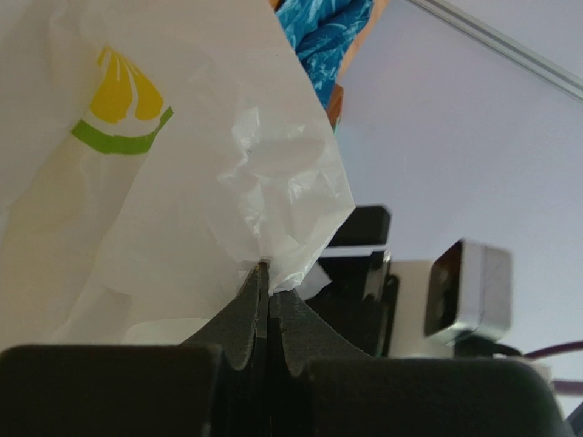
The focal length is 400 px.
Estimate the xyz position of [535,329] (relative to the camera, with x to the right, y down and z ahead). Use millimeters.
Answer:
(585, 268, 970)

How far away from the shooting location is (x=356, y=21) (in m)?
0.563

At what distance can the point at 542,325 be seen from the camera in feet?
3.167

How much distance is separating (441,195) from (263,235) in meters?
0.923

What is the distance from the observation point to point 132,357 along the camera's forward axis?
32mm

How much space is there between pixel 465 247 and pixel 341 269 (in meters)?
0.084

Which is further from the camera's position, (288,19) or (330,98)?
(330,98)

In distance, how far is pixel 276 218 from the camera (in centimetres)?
13.7

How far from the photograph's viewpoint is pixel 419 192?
98.9 centimetres

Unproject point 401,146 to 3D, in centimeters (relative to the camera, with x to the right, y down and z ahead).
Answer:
(27.0, -17.7, 98.7)

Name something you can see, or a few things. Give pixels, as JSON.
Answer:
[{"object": "bag", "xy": [150, 182]}]

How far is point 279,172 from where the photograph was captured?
0.455 feet

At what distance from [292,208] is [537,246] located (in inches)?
38.99

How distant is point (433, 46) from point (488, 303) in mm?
919

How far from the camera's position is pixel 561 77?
2.848ft

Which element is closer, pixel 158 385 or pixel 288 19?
pixel 158 385

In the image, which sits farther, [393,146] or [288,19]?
[393,146]

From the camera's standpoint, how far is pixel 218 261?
0.453 ft
